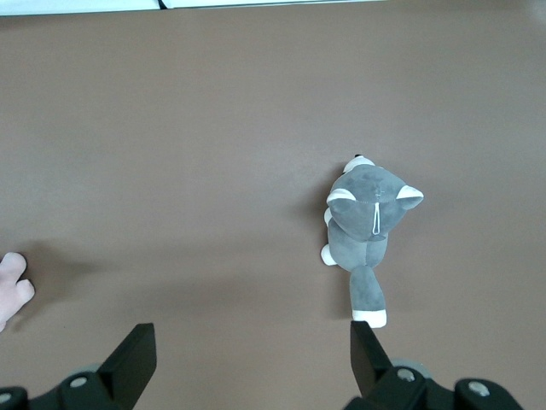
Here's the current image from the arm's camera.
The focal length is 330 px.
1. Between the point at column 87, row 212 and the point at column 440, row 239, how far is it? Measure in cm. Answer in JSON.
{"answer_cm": 66.5}
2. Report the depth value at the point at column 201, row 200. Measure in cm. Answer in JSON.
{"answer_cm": 61.3}
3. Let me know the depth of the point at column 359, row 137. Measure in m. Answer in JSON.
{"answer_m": 0.616}
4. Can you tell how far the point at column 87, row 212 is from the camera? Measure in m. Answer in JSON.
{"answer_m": 0.607}
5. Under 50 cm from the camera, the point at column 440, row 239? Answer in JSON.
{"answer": false}
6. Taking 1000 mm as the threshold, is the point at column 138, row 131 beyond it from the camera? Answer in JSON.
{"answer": false}
